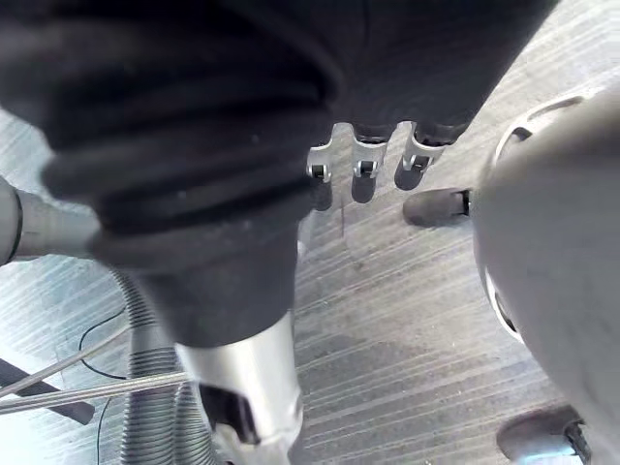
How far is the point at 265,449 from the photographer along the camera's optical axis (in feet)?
0.234

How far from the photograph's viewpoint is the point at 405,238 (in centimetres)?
55.3

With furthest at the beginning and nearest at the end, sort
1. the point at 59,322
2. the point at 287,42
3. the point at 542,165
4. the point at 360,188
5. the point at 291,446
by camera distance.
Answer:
the point at 59,322, the point at 360,188, the point at 542,165, the point at 291,446, the point at 287,42

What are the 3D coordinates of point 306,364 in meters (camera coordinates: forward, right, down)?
(0.623, 0.008, 0.257)

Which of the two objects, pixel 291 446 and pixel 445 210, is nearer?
pixel 291 446

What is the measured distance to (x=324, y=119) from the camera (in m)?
0.065

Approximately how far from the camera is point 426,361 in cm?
54.9

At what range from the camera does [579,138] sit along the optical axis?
0.141 metres

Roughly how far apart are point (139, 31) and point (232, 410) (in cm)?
6.9

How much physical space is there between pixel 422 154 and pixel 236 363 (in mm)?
141

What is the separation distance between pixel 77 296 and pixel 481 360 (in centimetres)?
94.5

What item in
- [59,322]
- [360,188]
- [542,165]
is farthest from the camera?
[59,322]

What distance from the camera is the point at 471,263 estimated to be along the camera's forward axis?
520mm

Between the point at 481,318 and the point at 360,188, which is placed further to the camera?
the point at 481,318

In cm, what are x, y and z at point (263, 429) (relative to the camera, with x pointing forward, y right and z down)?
(6.8, -0.9, 4.3)

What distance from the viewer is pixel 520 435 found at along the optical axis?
0.485m

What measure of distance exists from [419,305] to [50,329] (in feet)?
3.146

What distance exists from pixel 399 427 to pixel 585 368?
20.12 inches

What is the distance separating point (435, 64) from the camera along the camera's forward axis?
6.9cm

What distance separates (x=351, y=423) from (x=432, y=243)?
0.398 m

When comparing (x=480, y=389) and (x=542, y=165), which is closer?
(x=542, y=165)

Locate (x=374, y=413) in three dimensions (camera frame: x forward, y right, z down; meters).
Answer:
(0.583, 0.142, 0.337)

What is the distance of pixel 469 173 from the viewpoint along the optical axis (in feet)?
1.695
